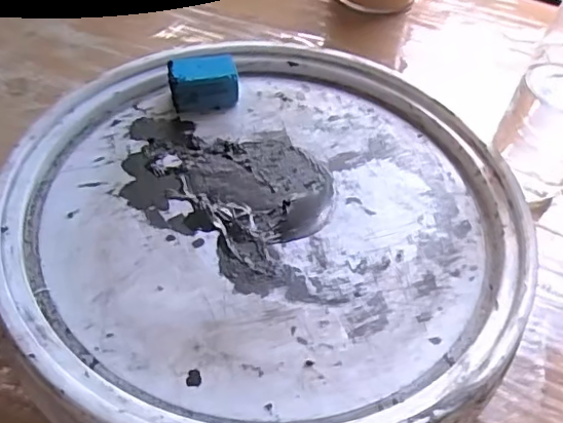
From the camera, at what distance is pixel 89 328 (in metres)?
0.272

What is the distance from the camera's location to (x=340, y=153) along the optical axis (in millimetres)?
369

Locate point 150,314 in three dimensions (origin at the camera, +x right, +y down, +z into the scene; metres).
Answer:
(-0.064, 0.051, 0.281)

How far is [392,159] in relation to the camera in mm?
369

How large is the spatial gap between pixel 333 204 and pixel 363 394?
116 millimetres

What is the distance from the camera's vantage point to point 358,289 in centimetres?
30.0

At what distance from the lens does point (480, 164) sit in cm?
35.9

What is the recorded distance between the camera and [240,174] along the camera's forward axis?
34.9cm

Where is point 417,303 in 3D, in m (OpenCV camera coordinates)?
(0.071, 0.048, 0.297)

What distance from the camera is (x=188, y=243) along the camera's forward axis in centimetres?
31.2

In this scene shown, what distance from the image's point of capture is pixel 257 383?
0.261 meters

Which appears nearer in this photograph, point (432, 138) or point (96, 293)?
point (96, 293)

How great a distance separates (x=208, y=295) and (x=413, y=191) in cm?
14.4

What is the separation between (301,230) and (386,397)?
0.103 metres

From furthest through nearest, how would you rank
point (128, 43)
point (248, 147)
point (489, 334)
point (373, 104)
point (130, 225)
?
point (128, 43) → point (373, 104) → point (248, 147) → point (130, 225) → point (489, 334)

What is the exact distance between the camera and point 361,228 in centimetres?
32.8

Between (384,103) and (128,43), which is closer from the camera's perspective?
(384,103)

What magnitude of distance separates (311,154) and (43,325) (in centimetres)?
18.7

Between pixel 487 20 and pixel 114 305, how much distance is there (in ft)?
1.454

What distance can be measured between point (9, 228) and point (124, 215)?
5.9cm

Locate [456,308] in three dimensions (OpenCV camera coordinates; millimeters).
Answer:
(91, 50, 297)

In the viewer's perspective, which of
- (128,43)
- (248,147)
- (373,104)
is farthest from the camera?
(128,43)

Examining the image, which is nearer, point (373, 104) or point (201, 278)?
point (201, 278)
